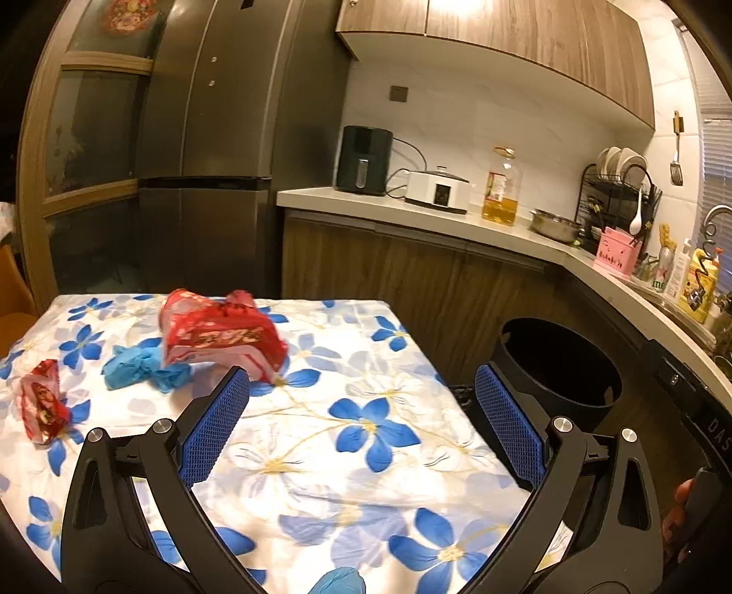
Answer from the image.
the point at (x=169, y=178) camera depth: 80.8 centimetres
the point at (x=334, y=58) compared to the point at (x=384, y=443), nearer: The point at (x=384, y=443)
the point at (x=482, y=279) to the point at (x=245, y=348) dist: 76.4 centimetres
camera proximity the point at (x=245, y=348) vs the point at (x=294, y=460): The point at (x=294, y=460)
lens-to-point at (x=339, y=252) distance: 91.6 centimetres
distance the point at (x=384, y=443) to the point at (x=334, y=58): 135.0 centimetres
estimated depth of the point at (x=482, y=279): 84.1 centimetres
